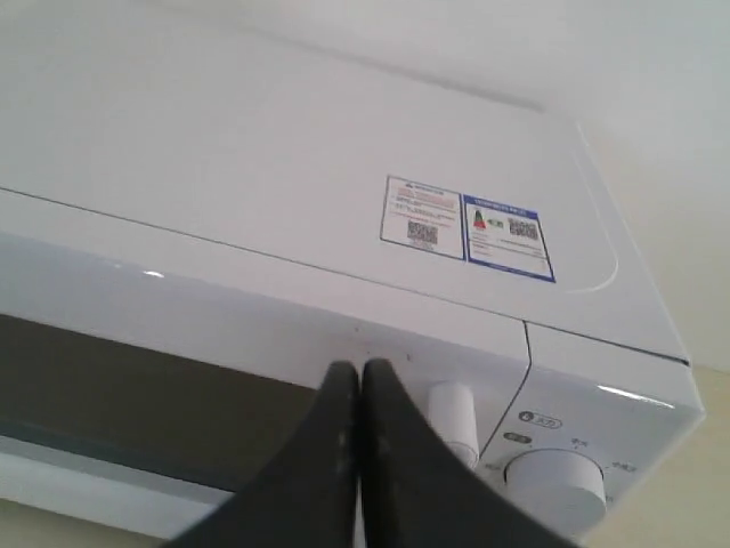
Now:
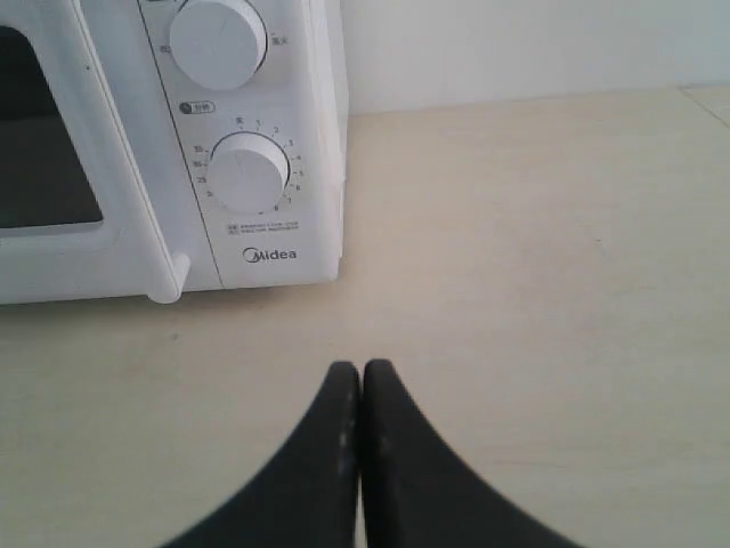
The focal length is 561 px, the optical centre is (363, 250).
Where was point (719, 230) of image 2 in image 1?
out of view
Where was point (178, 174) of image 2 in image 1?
hidden
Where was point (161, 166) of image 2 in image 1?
hidden
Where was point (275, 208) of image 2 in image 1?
out of view
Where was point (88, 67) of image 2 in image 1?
hidden
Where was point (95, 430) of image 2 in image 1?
out of view
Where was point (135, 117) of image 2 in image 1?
hidden
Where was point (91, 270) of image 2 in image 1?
out of view
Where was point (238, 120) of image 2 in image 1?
hidden
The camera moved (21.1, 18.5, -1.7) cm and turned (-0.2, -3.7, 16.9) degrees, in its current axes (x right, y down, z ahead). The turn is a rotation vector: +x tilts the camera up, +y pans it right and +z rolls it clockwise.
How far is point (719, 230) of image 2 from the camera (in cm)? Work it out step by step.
Same point in image 1: out of view, so can't triangulate
Depth by eye ~ 43.1 cm
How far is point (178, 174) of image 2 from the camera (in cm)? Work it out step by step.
Same point in image 1: hidden, so can't triangulate
Depth by eye ~ 33.7 cm
